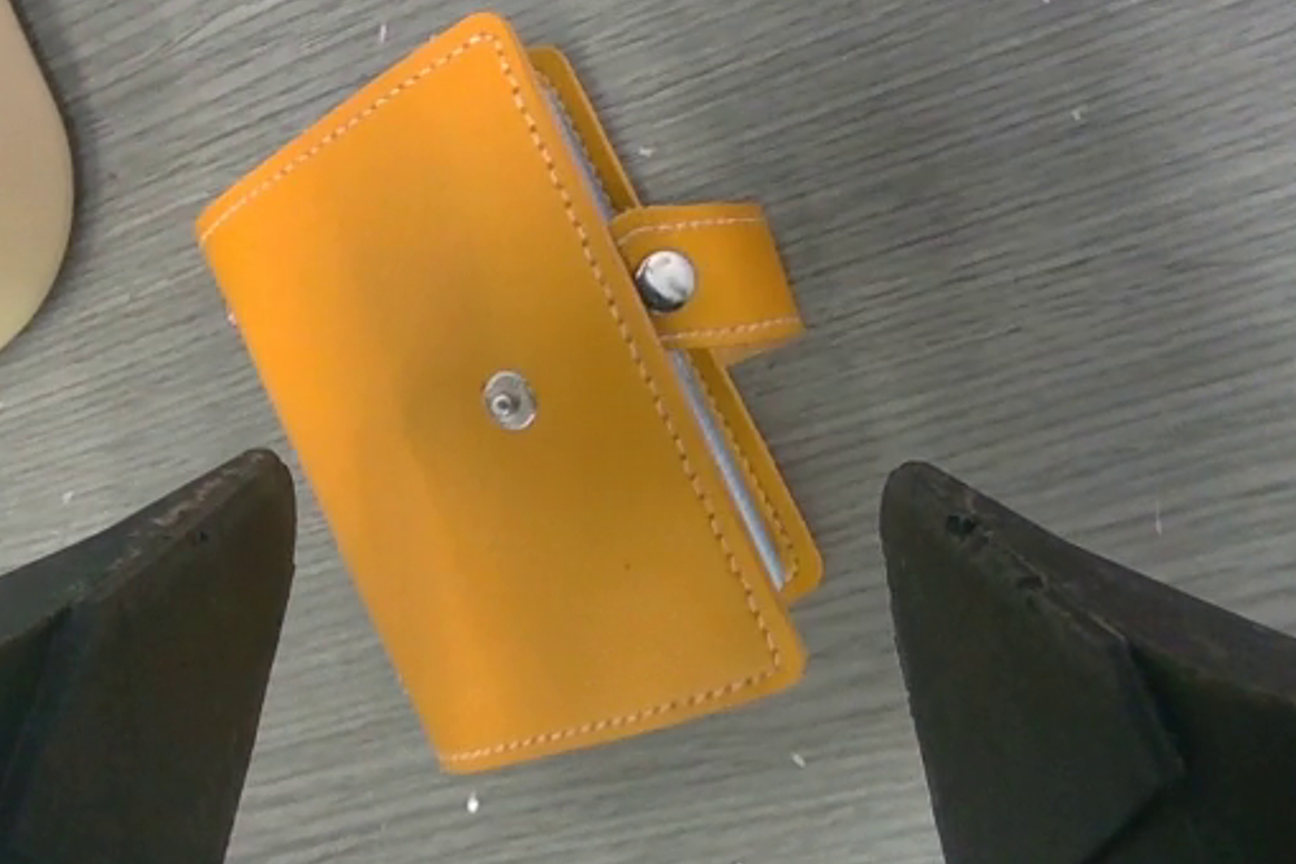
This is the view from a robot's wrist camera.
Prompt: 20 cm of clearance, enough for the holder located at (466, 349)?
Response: Yes

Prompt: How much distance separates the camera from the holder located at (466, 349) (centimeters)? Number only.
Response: 16.2

